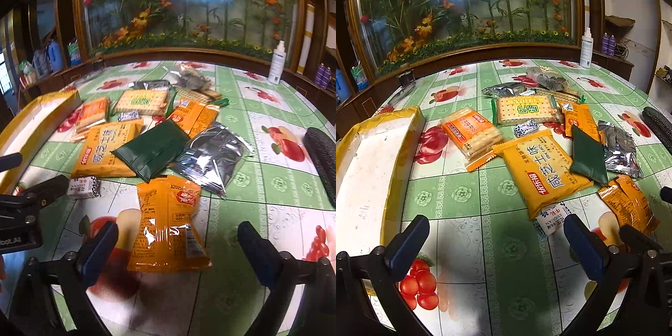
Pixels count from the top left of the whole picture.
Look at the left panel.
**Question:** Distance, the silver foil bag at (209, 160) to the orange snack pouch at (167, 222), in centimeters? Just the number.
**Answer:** 7.2

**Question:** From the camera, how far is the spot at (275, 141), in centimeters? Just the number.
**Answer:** 20.1

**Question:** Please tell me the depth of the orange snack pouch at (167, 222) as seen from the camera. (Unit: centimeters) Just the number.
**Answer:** 11.5

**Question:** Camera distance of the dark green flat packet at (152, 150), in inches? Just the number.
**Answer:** 6.6

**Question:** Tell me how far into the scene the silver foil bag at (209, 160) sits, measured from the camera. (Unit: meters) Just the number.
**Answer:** 0.149

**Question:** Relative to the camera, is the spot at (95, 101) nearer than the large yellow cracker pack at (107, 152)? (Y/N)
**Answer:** N

